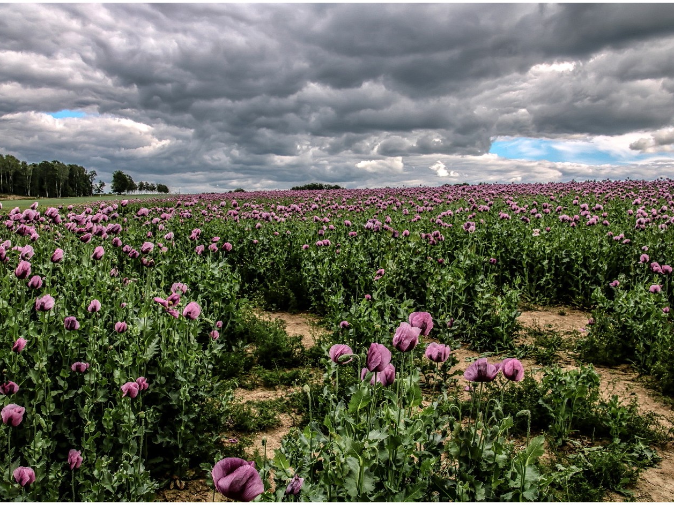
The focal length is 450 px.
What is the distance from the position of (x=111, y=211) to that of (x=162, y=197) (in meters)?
21.6

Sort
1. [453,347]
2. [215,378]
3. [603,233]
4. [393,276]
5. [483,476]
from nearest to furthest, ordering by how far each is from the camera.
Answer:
1. [483,476]
2. [215,378]
3. [453,347]
4. [393,276]
5. [603,233]

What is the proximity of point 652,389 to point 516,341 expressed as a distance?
1.40 m

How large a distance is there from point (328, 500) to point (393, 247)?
5434 millimetres

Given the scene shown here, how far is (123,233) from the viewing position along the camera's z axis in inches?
357

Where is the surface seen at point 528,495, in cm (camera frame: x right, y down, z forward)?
(80, 102, 190)

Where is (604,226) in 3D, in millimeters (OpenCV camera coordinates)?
(5287, -508, 9009)

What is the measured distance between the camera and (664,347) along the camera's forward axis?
4.65 meters

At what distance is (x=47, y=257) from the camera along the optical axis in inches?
212

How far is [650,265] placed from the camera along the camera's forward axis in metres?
6.79

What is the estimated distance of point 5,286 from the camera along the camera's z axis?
13.2ft

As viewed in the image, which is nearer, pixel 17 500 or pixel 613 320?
pixel 17 500

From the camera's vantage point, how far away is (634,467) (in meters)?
3.28

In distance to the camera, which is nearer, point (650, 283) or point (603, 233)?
point (650, 283)

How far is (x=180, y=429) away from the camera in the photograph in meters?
3.04

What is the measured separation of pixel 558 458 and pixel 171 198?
80.0 ft

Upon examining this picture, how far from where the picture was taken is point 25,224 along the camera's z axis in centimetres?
531

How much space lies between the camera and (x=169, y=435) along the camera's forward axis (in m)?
3.15

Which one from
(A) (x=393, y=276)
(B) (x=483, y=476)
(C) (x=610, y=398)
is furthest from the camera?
(A) (x=393, y=276)

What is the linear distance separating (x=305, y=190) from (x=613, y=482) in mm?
26960

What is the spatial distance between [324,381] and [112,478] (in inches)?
66.3

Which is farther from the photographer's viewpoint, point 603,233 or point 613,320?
point 603,233

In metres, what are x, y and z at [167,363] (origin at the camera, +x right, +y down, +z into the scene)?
(-1.18, 0.77, 3.11)
